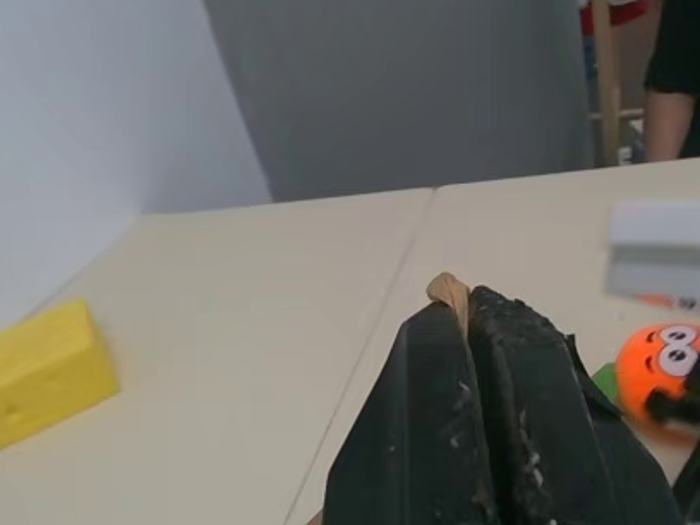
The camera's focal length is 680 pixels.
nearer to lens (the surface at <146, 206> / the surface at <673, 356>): the surface at <673, 356>
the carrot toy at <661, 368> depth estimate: 35.1 cm
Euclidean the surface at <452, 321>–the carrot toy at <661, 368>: 31.5 cm
